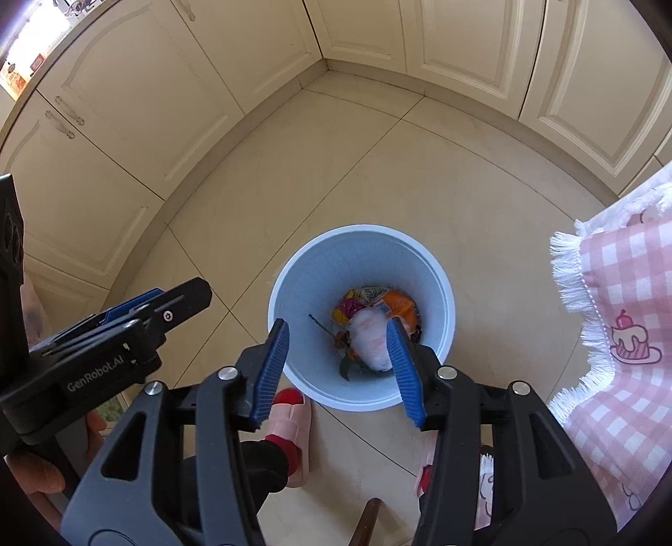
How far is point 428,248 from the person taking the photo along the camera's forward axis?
1.950 ft

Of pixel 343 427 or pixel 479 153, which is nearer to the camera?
pixel 343 427

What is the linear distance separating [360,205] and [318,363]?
422mm

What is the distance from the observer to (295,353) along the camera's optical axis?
362mm

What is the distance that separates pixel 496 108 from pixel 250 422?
894 mm

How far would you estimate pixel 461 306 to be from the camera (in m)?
0.53

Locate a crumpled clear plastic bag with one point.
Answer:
(370, 340)

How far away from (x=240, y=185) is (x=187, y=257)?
300mm

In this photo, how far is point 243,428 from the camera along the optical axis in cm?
6.2

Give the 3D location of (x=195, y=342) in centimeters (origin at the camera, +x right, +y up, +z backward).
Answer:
(-41.2, -24.3, -64.7)

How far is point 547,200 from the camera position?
55.3 centimetres

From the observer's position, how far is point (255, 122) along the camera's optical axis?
2.900ft

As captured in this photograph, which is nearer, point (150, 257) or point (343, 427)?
point (343, 427)

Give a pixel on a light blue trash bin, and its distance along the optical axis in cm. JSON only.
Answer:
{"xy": [311, 269], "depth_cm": 39.5}

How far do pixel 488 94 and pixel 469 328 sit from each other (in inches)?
26.42

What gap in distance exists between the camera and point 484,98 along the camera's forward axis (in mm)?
588

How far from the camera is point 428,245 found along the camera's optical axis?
598mm

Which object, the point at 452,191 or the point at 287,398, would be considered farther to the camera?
the point at 452,191

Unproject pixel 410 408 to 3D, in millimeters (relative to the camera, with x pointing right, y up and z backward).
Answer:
(24, -48, -71)
